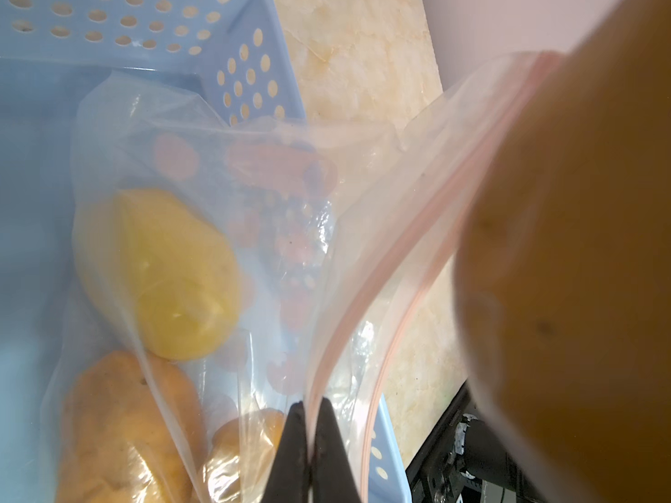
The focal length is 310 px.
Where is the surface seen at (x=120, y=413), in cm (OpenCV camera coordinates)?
(-8.5, 6.0, 11.4)

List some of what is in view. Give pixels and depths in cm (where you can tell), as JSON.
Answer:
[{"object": "blue basket", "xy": [54, 22], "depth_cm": 13.5}, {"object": "zipper bag", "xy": [195, 165]}]

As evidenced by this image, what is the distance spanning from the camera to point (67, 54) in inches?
5.99

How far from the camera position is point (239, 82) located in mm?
194

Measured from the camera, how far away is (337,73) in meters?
0.348

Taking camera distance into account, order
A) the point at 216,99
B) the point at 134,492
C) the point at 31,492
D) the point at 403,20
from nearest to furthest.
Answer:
the point at 134,492 < the point at 31,492 < the point at 216,99 < the point at 403,20

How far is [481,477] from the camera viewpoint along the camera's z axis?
400mm

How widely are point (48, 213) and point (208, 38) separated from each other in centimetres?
13.5

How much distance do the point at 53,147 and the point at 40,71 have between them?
0.038 metres

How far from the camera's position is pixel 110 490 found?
0.104 m

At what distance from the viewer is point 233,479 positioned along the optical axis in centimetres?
13.2

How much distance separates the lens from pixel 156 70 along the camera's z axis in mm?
192

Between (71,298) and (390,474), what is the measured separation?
22.0 centimetres

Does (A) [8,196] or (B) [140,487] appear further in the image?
(A) [8,196]

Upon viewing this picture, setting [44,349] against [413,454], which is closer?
[44,349]

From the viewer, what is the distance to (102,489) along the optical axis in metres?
0.103

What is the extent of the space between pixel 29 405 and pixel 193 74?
0.686ft

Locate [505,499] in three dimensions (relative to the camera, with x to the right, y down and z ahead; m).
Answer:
(0.196, 0.273, 0.385)
